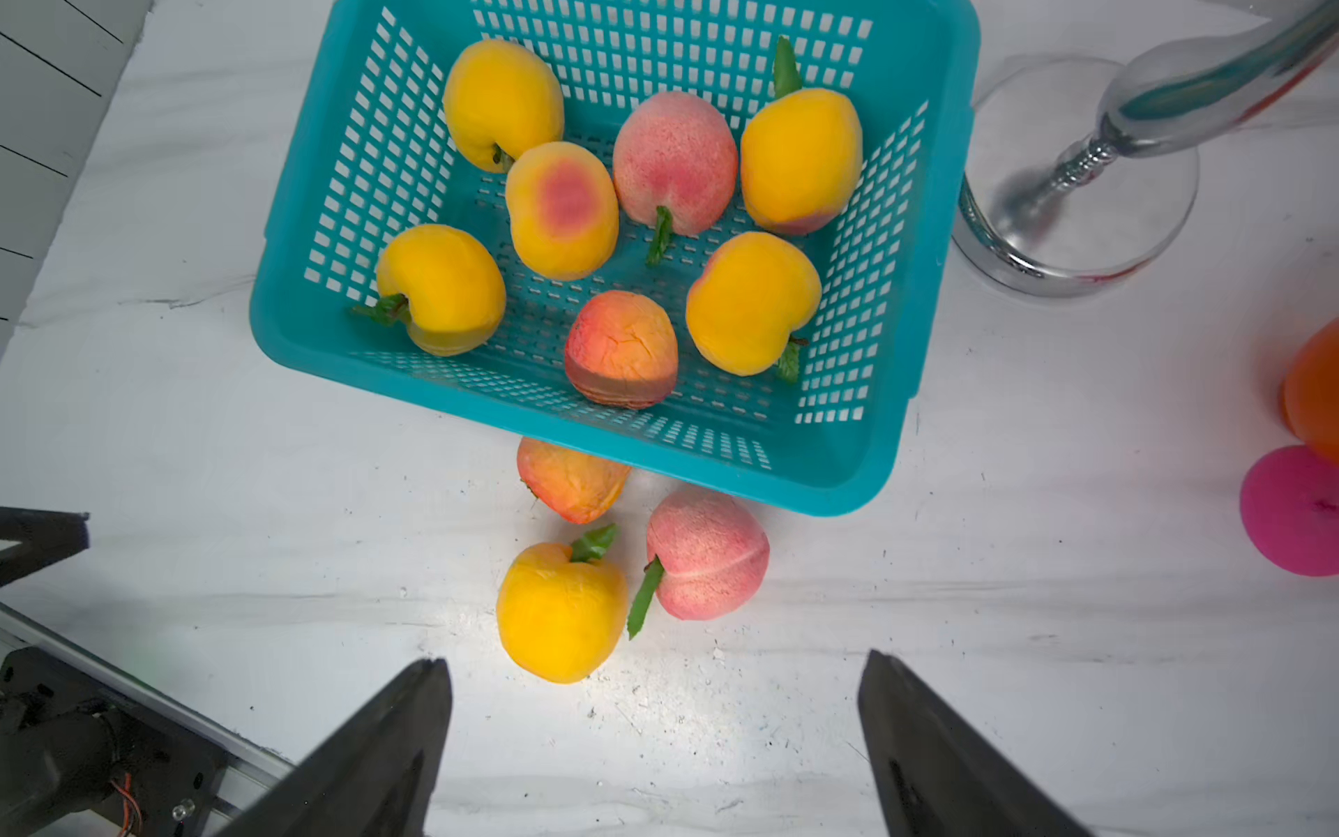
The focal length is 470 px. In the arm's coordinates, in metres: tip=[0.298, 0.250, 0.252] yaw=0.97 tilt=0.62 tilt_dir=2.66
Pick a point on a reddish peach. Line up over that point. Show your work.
Reddish peach: pixel (573, 479)
Spot straight below the gripper: (682, 564)
Offset right in the image: about -0.064 m
Offset up in the image: about 0.045 m
Image right, in the arm's axes = (cos(yaw), sin(yaw)) = (cos(0.97), sin(0.97)) = (0.565, 0.825)
Image up, in the arm's axes = (-sin(yaw), cos(yaw)) = (-0.825, 0.565)
Move = offset right * image right + offset up * image up = -0.064 * (0.565, 0.825) + 0.045 * (-0.825, 0.565) = (-0.073, -0.027) m
Goal = tip + move = (0.298, 0.250) + (-0.073, -0.027) = (0.225, 0.223) m
Length of the move = sqrt((-0.073)^2 + (-0.027)^2) = 0.078 m
Lined up to begin with (within 0.02 m)? 0.078 >= 0.02, so no
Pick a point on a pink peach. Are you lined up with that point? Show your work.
Pink peach: pixel (706, 556)
Spot straight below the gripper: (682, 564)
Offset right in the image: about 0.013 m
Offset up in the image: about 0.005 m
Image right, in the arm's axes = (cos(yaw), sin(yaw)) = (cos(0.97), sin(0.97)) = (0.565, 0.825)
Image up, in the arm's axes = (-sin(yaw), cos(yaw)) = (-0.825, 0.565)
Move = offset right * image right + offset up * image up = 0.013 * (0.565, 0.825) + 0.005 * (-0.825, 0.565) = (0.003, 0.014) m
Goal = tip + move = (0.298, 0.250) + (0.003, 0.014) = (0.301, 0.264) m
Length of the move = sqrt(0.003^2 + 0.014^2) = 0.014 m
Lined up (within 0.02 m)? 0.014 < 0.02, so yes
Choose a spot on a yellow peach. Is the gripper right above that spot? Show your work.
Yellow peach: pixel (563, 612)
Spot straight below the gripper: (682, 564)
Offset right in the image: about -0.067 m
Offset up in the image: about -0.026 m
Image right, in the arm's axes = (cos(yaw), sin(yaw)) = (cos(0.97), sin(0.97)) = (0.565, 0.825)
Image up, in the arm's axes = (-sin(yaw), cos(yaw)) = (-0.825, 0.565)
Move = offset right * image right + offset up * image up = -0.067 * (0.565, 0.825) + (-0.026) * (-0.825, 0.565) = (-0.016, -0.070) m
Goal = tip + move = (0.298, 0.250) + (-0.016, -0.070) = (0.282, 0.180) m
Length of the move = sqrt((-0.016)^2 + (-0.070)^2) = 0.072 m
Lined up (within 0.02 m)? 0.072 >= 0.02, so no
